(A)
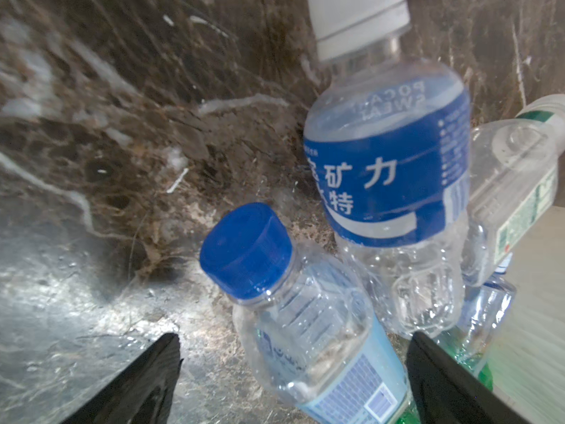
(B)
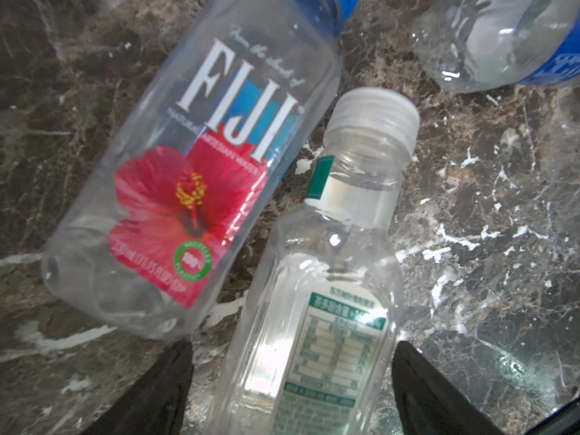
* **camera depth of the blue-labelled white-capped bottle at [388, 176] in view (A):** 0.078 metres
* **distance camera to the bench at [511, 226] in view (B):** 0.166 metres
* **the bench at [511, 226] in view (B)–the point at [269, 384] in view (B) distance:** 0.186 metres
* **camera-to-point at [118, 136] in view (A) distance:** 0.089 metres
